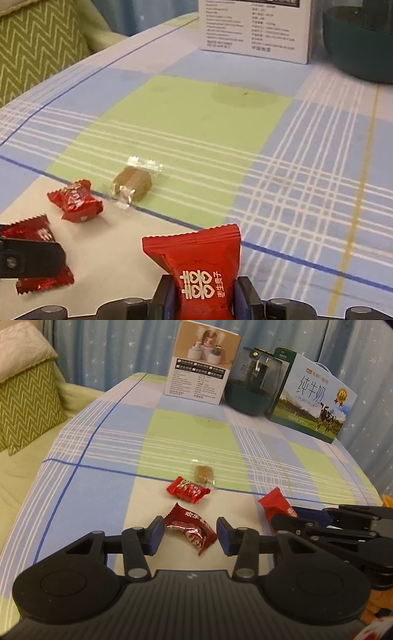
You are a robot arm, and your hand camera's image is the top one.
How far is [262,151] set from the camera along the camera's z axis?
0.892 ft

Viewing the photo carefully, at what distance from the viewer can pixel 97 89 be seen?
0.377 meters

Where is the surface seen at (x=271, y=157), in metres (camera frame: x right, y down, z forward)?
(0.054, -0.002, 0.265)

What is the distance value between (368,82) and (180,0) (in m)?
0.802

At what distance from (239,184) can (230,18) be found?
24.5 cm

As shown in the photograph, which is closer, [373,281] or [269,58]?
[373,281]

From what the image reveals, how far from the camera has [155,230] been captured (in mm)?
218

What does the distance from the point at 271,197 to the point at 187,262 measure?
0.105 metres

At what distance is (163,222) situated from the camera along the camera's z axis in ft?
0.731

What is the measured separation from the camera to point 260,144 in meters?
0.280

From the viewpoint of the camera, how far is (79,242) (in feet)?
0.703

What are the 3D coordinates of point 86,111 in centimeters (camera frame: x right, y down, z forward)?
(-10.3, -4.6, 34.0)

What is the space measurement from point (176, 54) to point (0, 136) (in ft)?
0.740

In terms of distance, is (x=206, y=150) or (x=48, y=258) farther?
(x=206, y=150)

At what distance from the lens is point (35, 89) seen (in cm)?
39.6

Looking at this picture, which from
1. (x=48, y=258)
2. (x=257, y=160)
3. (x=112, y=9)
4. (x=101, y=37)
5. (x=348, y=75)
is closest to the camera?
(x=48, y=258)

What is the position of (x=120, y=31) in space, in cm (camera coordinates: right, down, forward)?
(-27.0, -46.1, 126.3)

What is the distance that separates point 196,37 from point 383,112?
0.279m

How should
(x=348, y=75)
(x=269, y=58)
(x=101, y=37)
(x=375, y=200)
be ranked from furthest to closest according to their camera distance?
(x=101, y=37) → (x=269, y=58) → (x=348, y=75) → (x=375, y=200)

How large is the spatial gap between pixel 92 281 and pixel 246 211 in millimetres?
100

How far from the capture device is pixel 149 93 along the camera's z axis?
1.179 feet

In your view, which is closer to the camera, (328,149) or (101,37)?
(328,149)

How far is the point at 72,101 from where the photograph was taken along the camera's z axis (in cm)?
36.3
